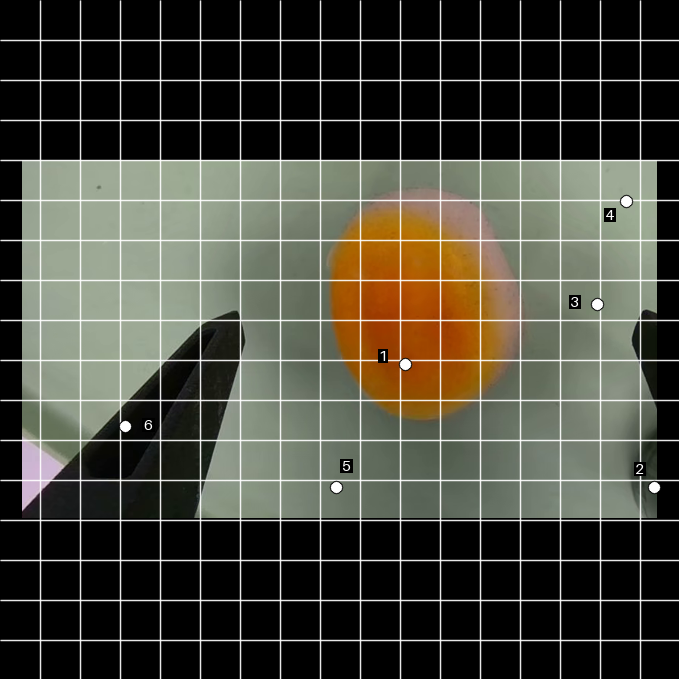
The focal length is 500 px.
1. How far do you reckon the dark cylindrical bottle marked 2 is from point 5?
Looks like 10.4 centimetres.
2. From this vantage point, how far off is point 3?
About 15.4 centimetres.
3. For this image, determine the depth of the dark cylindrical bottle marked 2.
The depth is 14.3 centimetres.
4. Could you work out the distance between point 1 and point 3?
Straight line: 7.3 centimetres.
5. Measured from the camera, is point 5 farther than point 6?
yep
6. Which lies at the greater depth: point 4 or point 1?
It's point 4.
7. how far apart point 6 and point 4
Around 15.5 centimetres.
